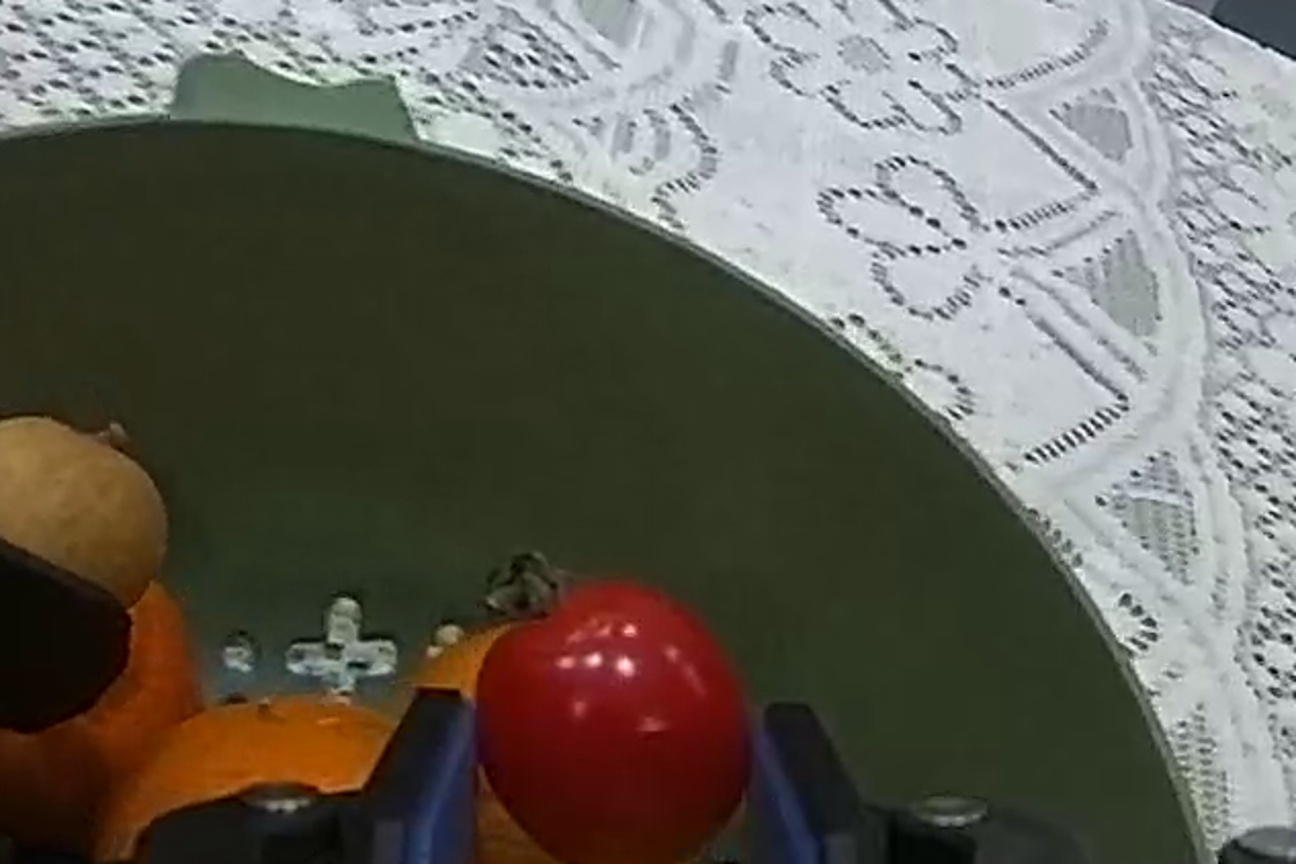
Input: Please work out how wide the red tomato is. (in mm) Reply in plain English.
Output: About 27 millimetres across.
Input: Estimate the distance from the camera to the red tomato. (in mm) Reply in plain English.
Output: Looks like 146 millimetres.
